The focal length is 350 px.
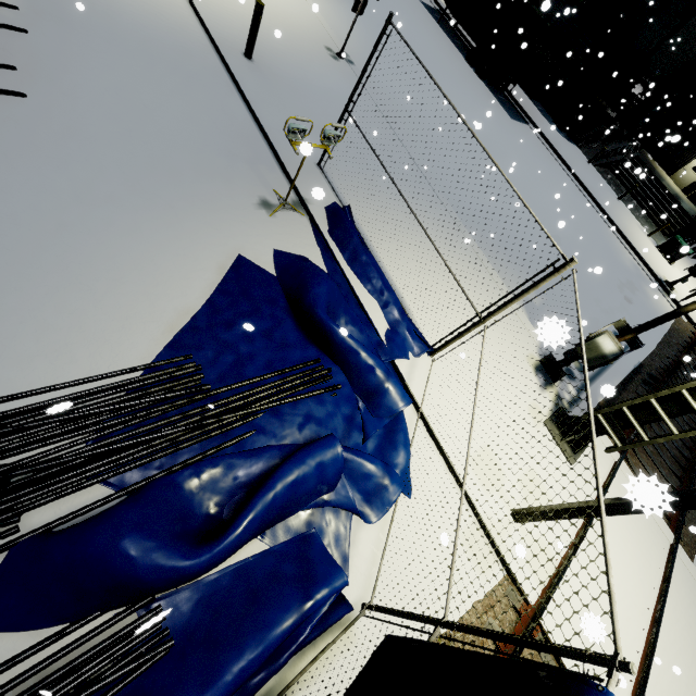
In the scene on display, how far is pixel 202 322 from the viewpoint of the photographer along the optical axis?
5191 millimetres

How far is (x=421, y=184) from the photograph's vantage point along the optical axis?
34.2 ft

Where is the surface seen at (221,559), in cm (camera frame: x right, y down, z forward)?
(-130, 217, 357)

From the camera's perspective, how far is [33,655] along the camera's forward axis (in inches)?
118

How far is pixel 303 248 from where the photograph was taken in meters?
6.99

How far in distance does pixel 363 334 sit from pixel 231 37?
8.82 metres

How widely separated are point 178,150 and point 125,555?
6.66 meters

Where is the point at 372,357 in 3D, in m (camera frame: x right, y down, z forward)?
(0.41, 0.16, 5.86)

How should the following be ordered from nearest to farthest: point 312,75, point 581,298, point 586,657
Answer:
point 586,657
point 312,75
point 581,298

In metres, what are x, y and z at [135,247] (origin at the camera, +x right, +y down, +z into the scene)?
(-3.21, -1.52, 5.26)

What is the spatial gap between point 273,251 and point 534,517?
6548 mm

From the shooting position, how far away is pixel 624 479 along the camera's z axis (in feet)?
27.9

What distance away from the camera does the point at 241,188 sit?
692 centimetres

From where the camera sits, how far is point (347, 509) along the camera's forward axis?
4.84m

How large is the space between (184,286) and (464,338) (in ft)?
19.3

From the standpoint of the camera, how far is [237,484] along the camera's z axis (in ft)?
14.2

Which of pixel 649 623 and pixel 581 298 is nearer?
pixel 649 623

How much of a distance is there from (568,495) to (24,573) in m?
8.61

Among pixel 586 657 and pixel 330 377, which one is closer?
pixel 586 657

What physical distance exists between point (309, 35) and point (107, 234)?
10.9m

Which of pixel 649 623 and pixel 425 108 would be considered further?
pixel 425 108

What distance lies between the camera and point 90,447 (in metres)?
3.80

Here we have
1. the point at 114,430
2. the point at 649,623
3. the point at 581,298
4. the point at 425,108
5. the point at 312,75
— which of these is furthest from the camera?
the point at 425,108
